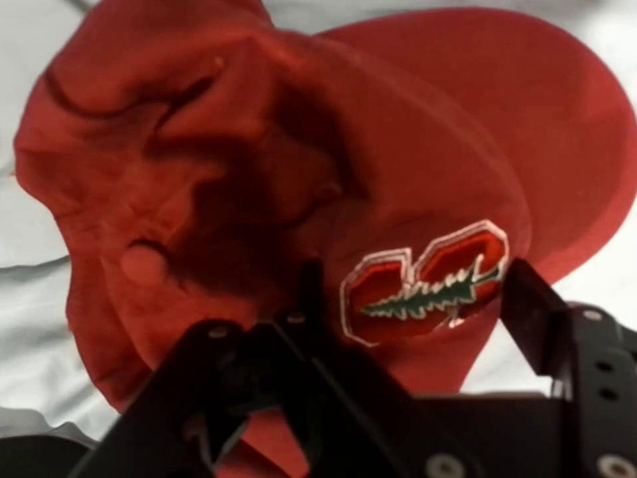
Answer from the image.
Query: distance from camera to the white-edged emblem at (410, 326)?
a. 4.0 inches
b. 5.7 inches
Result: b.
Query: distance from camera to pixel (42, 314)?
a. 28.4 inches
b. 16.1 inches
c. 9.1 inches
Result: c.
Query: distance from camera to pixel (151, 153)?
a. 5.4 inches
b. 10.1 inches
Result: a.
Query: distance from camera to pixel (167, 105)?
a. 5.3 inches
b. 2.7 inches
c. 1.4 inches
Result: a.
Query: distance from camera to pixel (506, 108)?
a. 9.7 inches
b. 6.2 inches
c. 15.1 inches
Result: b.
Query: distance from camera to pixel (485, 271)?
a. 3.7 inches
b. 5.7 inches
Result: b.
